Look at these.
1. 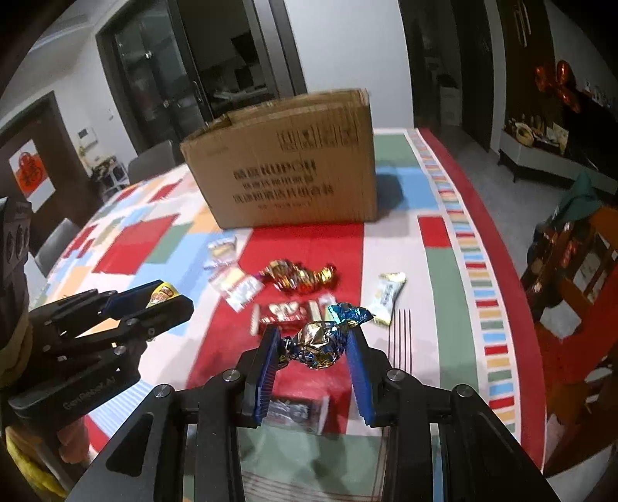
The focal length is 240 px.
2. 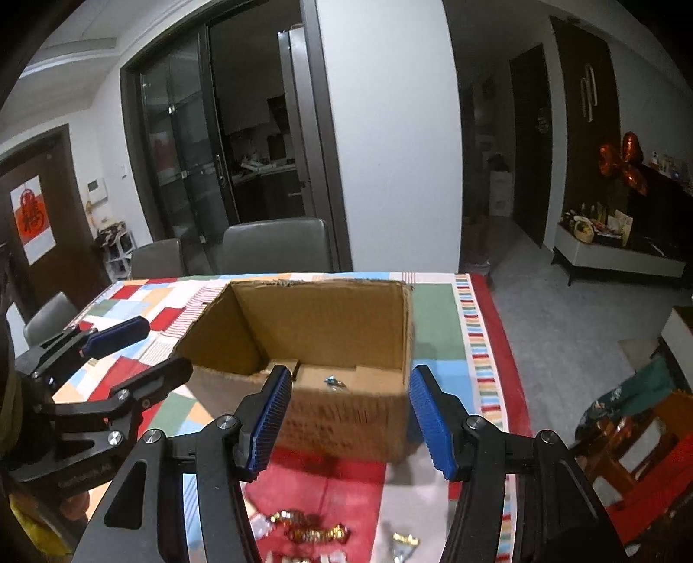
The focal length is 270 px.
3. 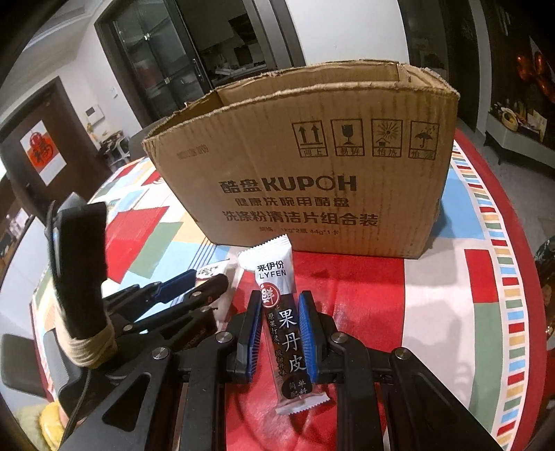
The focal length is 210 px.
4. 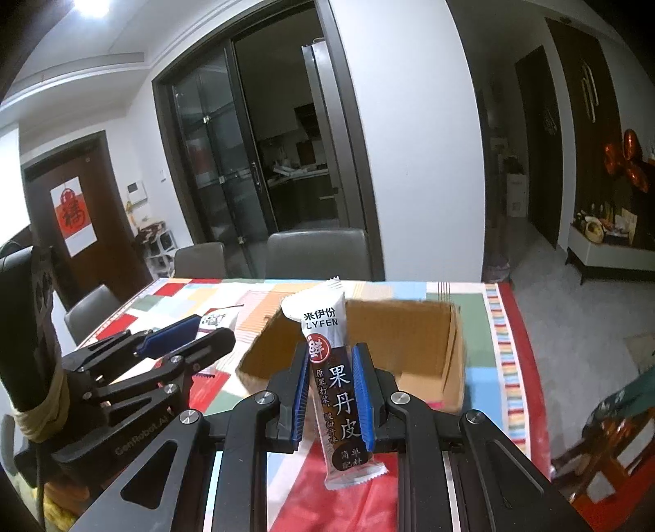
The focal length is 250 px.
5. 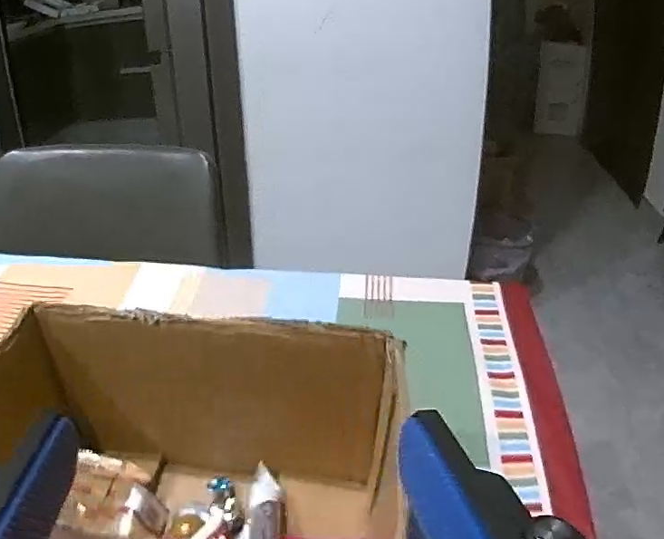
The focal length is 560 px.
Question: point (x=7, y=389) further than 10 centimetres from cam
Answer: Yes

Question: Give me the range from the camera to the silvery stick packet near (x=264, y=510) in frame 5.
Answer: 33.8 centimetres, roughly.

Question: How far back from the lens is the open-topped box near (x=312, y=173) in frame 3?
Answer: It's 13.1 centimetres away.

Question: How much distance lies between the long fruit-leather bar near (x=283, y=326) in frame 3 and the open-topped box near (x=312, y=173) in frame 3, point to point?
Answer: Straight line: 9.3 centimetres.

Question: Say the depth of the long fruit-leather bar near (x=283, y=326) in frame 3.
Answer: It's about 10.4 centimetres away.

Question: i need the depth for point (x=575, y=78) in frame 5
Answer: I'd estimate 306.2 centimetres.

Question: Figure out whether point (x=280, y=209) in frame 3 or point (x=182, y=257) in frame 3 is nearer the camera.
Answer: Point (x=280, y=209) in frame 3, by the look of it.

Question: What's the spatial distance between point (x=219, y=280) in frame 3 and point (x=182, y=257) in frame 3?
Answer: Estimated: 10.5 centimetres.

